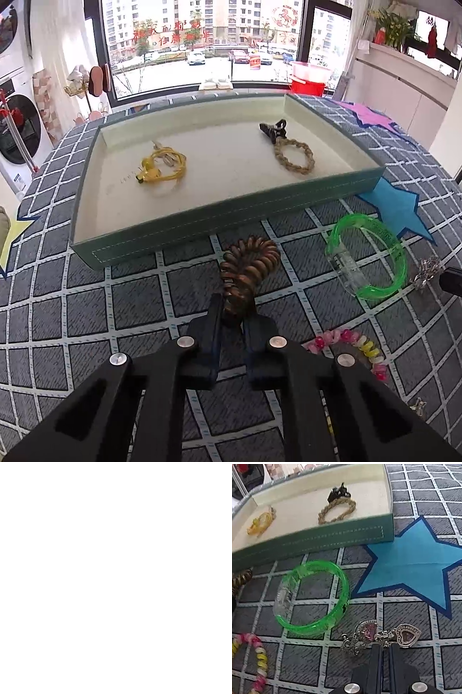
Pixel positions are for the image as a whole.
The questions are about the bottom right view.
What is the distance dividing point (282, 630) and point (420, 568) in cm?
14.1

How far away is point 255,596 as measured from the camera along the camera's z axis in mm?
207

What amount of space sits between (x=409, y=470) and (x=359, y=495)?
0.13 metres

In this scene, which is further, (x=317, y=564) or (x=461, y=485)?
(x=461, y=485)

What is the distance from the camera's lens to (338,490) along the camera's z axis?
271 millimetres

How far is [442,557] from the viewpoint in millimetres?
171

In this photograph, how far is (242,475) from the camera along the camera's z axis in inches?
51.69

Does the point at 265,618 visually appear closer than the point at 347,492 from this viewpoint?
Yes

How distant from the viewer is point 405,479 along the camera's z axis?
11.55 inches

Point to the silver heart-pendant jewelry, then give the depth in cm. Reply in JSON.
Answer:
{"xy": [385, 635], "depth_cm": 13.8}

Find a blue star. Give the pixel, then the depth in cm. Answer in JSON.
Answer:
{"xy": [417, 563], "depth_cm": 17.5}

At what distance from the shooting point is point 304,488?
13.66 inches

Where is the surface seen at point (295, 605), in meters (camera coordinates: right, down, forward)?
(-0.050, 0.025, 0.182)

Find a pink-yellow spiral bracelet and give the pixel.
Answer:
(245,667)

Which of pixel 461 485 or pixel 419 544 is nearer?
pixel 419 544

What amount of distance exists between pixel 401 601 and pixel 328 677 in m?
0.08

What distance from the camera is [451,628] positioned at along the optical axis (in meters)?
0.13

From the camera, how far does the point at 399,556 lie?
0.605ft

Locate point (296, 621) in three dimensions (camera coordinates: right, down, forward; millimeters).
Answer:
(-47, 38, 171)

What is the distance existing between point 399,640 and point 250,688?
0.460ft
